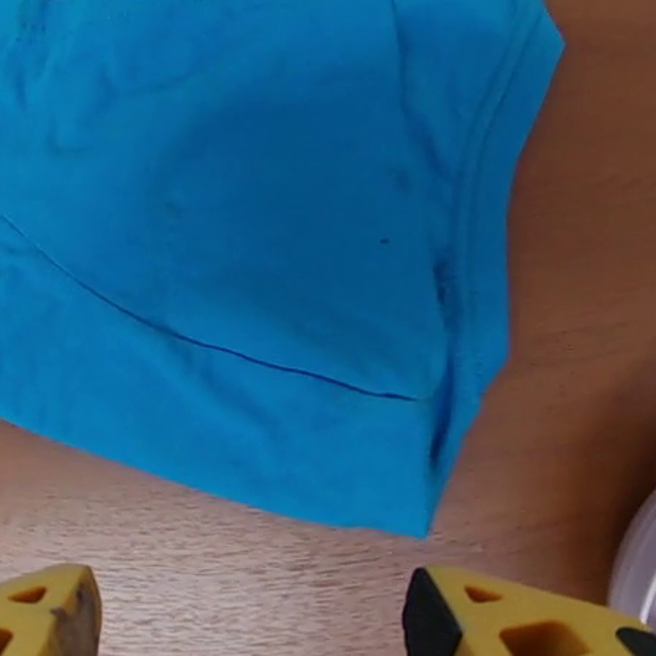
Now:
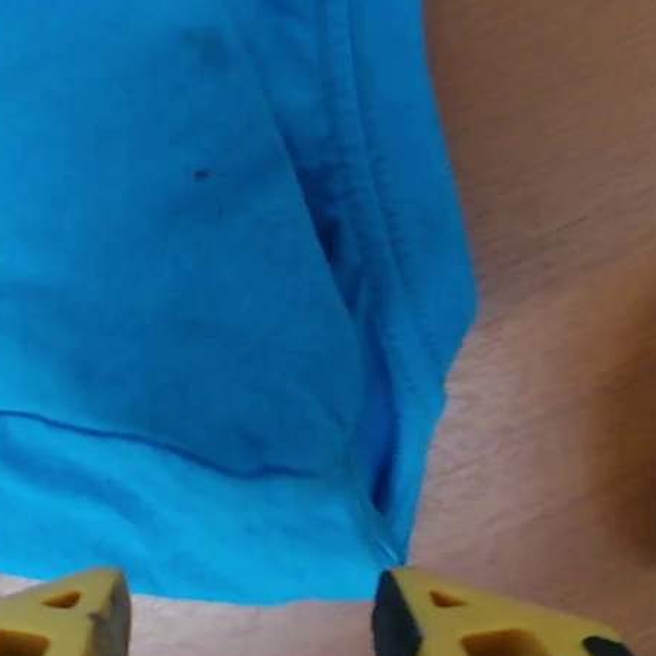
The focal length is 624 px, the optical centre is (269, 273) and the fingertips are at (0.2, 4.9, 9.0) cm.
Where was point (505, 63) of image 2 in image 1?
[545, 233]
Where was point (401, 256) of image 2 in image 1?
[472, 316]
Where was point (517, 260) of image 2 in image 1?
[529, 345]
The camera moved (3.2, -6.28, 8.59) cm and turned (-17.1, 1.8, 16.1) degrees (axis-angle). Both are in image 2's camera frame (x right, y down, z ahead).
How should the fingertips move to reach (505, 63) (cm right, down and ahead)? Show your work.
Match in image 1: (545, 233)
Lens distortion: small
With the camera's turn undone = (545, 233) rotated by (17.1, -1.8, -16.1) degrees = (494, -40)
Disparity in y = -40 - 63 = -103 px
Pixels from centre = -40 - 273 = -313 px
Depth = (focal length * move down - pixels from centre * move ahead) / disparity = (624 * (-6.28) - (-313) * 8.59) / (-103) = (-3918.72 - (-2688.67)) / (-103) = -1230.05 / (-103) = 11.9 cm
Right of the camera ≈ 5.0 cm
Down from the camera ≈ -4.5 cm
Offset = (right, down, depth) - fingertips = (5.0, -4.5, 11.9) - (0.2, 4.9, 9.0) = (4.8, -9.4, 2.9) cm
Would the fingertips close on that exact spot? no
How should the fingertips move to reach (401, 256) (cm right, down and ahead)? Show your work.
Match in image 1: (472, 316)
Lens distortion: small
With the camera's turn undone = (472, 316) rotated by (17.1, -1.8, -16.1) degrees = (435, 72)
Disparity in y = 72 - 256 = -184 px
Pixels from centre = 72 - 273 = -201 px
Depth = (focal length * move down - pixels from centre * move ahead) / disparity = (624 * (-6.28) - (-201) * 8.59) / (-184) = (-3918.72 - (-1726.59)) / (-184) = -2192.13 / (-184) = 11.9 cm
Right of the camera = (x - centre x) * depth / focal length = (401 - 269) * 11.9 / 624 = 2.5 cm
Down from the camera = (y - centre y) * depth / focal length = (256 - 273) * 11.9 / 624 = -0.3 cm
Offset = (right, down, depth) - fingertips = (2.5, -0.3, 11.9) - (0.2, 4.9, 9.0) = (2.3, -5.2, 2.9) cm
Would the fingertips close on that exact spot? no
